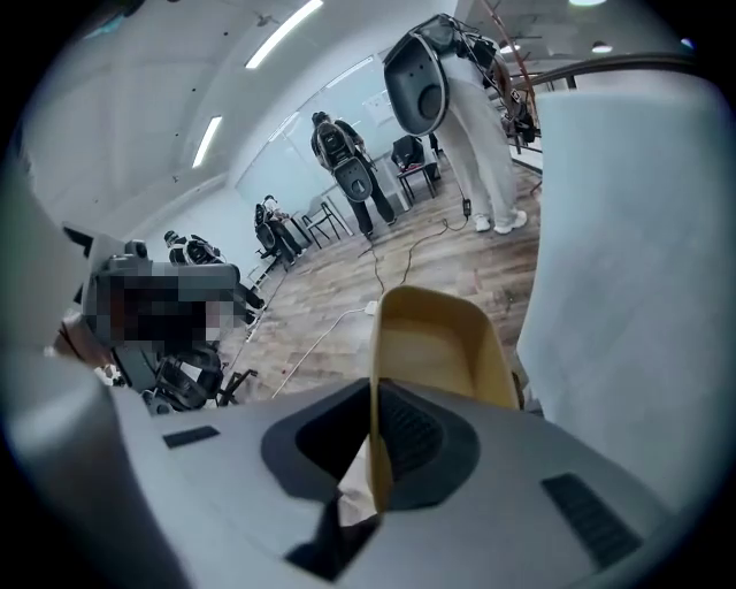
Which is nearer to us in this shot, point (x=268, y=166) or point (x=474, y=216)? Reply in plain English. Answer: Pretty sure it's point (x=474, y=216).
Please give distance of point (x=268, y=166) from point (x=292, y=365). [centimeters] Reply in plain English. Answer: I get 399.1 cm.
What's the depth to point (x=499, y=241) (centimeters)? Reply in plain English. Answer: Maybe 96.5 cm.
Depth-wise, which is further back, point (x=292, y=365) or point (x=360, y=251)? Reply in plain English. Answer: That would be point (x=360, y=251).
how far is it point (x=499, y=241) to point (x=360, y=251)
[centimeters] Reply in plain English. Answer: Approximately 138.0 cm.
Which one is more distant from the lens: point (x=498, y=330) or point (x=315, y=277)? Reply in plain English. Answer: point (x=315, y=277)
